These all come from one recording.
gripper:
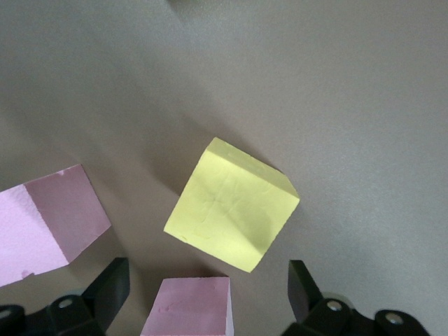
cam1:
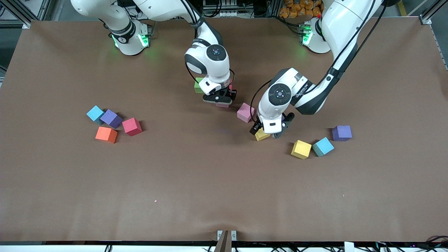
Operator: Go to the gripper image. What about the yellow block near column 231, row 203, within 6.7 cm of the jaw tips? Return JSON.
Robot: {"value": true}
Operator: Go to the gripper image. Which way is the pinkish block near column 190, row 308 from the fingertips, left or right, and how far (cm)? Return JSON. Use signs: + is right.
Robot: {"right_cm": -1.7}
